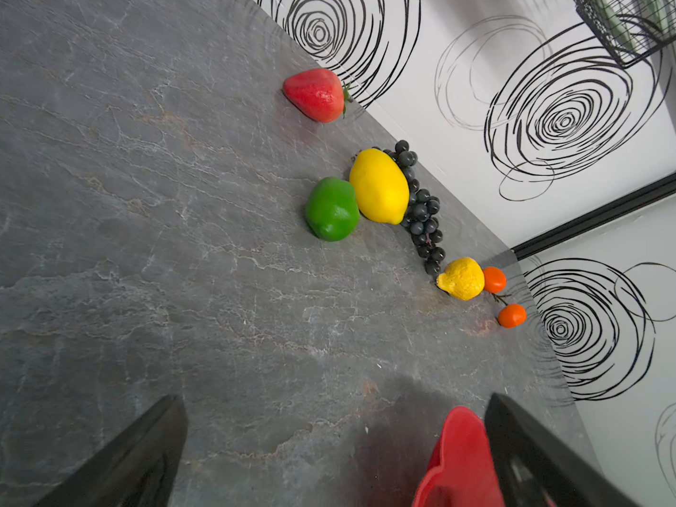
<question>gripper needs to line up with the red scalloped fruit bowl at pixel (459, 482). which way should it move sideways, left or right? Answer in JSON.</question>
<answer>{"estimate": "right"}</answer>
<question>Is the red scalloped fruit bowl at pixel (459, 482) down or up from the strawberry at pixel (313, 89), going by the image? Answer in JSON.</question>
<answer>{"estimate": "down"}</answer>
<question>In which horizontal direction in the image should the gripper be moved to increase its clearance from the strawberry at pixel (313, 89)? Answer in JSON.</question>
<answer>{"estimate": "right"}</answer>
